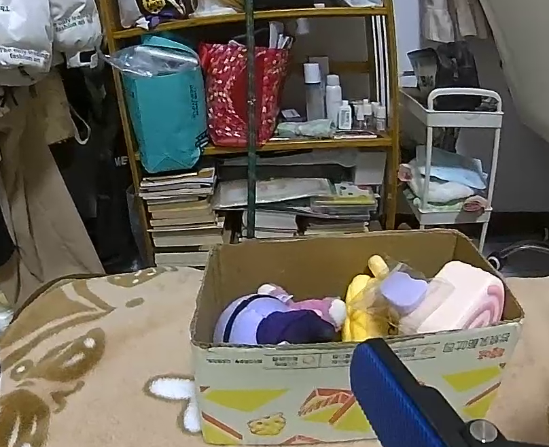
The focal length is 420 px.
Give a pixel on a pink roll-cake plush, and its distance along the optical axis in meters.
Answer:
(464, 301), 0.278 meters

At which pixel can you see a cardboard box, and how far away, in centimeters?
[298, 395], 27.2 centimeters

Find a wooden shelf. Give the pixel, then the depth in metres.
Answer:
(329,143), 1.025 metres

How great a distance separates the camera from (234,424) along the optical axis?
0.285 meters

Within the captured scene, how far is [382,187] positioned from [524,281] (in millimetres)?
666

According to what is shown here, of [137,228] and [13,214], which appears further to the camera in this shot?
[137,228]

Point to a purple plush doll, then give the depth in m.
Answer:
(274, 318), 0.295 m

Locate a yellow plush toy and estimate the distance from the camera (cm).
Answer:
[362,308], 33.9 cm

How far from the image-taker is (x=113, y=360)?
0.383 metres

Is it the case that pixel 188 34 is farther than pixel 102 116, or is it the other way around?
pixel 102 116

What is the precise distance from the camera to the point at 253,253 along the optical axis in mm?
383

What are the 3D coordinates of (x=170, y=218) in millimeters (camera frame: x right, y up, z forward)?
(-273, 13, 1078)

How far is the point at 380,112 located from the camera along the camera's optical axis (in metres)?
1.058

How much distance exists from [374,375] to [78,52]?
942 millimetres

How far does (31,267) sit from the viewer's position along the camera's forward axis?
99.0cm

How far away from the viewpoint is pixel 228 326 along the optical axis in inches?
11.91

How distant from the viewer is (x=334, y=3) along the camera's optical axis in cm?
93.0

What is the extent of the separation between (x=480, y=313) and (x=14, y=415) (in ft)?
1.329

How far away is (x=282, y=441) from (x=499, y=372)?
0.580 ft

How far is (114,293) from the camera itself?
51.5 centimetres

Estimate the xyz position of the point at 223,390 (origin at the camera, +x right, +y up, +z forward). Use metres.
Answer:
(-0.030, -0.113, 0.268)

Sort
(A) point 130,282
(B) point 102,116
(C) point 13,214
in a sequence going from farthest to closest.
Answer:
(B) point 102,116, (C) point 13,214, (A) point 130,282
